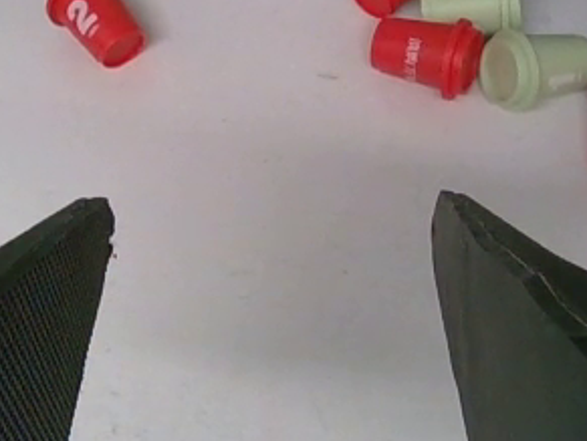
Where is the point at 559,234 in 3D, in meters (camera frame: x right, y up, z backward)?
(0.108, -0.005, -0.327)

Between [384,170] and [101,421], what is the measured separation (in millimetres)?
151

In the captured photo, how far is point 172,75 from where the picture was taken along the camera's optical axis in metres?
0.37

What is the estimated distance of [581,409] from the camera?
81mm

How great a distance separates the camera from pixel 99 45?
350 mm

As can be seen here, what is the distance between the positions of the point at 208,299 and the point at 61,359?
0.19 metres

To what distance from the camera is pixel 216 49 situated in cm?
37.3

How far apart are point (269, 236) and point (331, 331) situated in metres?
0.05

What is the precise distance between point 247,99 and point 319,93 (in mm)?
33

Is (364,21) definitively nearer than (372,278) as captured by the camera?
No

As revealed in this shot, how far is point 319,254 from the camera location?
324mm

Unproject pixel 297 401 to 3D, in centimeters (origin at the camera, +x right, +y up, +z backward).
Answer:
(0.1, -6.5, -29.7)

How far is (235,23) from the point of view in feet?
1.25

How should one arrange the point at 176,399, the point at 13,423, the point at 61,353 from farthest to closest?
the point at 176,399
the point at 61,353
the point at 13,423

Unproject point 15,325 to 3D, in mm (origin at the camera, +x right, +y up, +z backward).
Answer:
(-35, -13, -101)

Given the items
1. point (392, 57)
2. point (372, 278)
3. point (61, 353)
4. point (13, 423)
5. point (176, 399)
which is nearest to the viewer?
point (13, 423)

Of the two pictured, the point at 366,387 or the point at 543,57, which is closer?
the point at 366,387

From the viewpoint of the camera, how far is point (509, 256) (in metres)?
0.11

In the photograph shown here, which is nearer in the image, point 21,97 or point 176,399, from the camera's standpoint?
point 176,399

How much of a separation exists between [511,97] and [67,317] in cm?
25.9

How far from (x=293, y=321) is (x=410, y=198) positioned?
73 millimetres

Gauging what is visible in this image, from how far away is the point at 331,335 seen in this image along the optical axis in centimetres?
30.8

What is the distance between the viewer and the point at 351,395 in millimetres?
298
